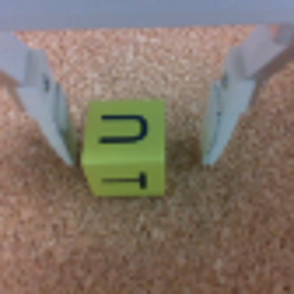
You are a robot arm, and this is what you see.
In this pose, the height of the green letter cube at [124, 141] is 3.5 centimetres.
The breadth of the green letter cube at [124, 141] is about 3.3 centimetres.
